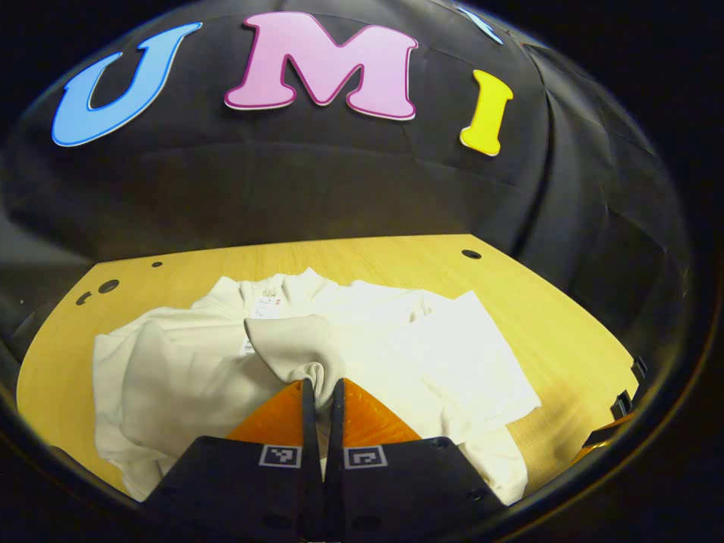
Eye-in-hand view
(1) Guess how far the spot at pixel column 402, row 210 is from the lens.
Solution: Its depth is about 54.7 cm.
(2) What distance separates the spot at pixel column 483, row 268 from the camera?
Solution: About 48.6 cm from the camera.
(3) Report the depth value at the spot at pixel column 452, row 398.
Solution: Roughly 19.9 cm.
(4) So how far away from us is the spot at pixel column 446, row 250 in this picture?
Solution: Close to 55.1 cm.
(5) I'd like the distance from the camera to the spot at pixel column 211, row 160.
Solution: It's about 31.5 cm away.
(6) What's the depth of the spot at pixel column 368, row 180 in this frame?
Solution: Close to 46.5 cm.
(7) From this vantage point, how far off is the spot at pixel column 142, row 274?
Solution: The depth is 33.8 cm.
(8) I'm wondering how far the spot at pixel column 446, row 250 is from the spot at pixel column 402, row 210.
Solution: Approximately 14.8 cm.
